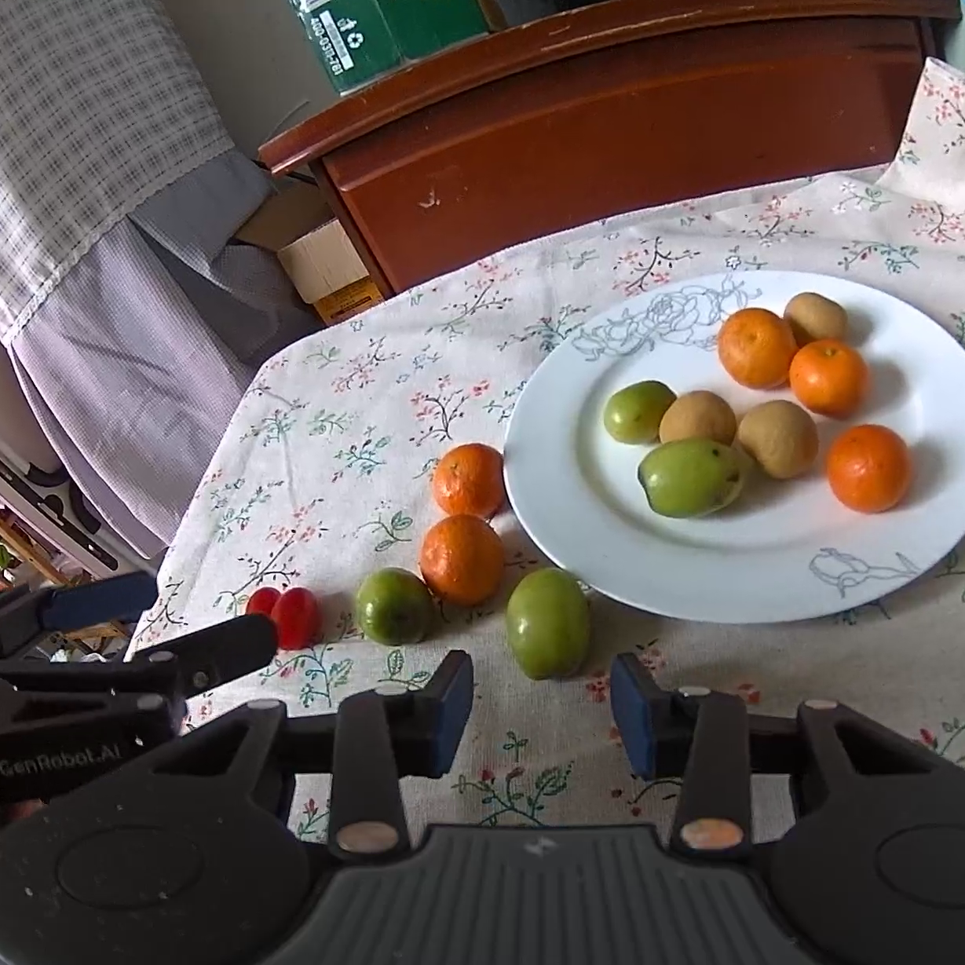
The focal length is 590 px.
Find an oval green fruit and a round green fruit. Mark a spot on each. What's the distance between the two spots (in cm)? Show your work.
Oval green fruit: pixel (547, 621), depth ≈ 17.8 cm
Round green fruit: pixel (394, 605), depth ≈ 20.3 cm
Difference across the image ≈ 5.4 cm
Depth difference = 20.3 − 17.8 = 2.5 cm
Total distance = √(difference across the image² + depth difference²) = √(5.4² + 2.5²) = 6.0 cm
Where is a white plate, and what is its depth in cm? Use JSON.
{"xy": [743, 550], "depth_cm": 18.5}
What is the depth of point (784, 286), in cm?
25.9
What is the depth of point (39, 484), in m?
0.587
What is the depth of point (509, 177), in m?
0.346
